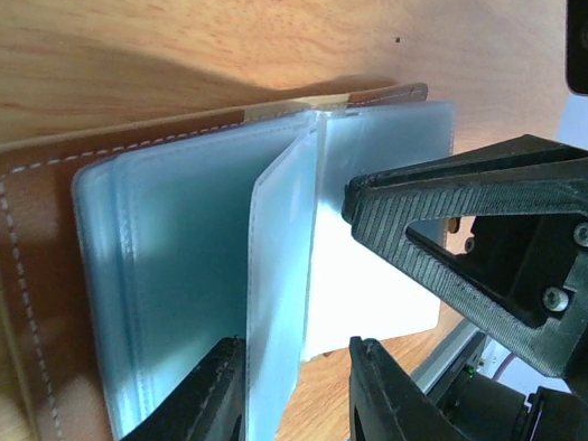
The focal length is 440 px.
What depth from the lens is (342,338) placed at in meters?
0.168

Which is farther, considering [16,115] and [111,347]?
[111,347]

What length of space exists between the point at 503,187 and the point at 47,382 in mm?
120

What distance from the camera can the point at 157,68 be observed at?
87 mm

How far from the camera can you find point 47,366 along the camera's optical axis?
8.8 centimetres

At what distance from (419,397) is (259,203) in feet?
0.155

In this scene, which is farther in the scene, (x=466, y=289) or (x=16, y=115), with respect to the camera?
(x=466, y=289)

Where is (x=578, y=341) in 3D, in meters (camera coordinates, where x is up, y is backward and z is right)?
(-0.035, -0.127, 0.083)

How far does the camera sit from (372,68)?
15.3 centimetres

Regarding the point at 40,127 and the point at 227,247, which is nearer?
the point at 40,127

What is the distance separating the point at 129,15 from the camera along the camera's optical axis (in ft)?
0.260

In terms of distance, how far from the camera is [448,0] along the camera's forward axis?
0.186 m

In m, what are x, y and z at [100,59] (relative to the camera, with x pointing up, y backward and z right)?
(0.029, -0.078, -0.035)

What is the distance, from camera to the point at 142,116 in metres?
0.088

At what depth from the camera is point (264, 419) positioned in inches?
4.51

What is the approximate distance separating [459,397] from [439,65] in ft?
1.086

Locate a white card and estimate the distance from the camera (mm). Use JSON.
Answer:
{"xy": [373, 300], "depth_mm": 166}

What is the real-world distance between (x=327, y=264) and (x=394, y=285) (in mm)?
32
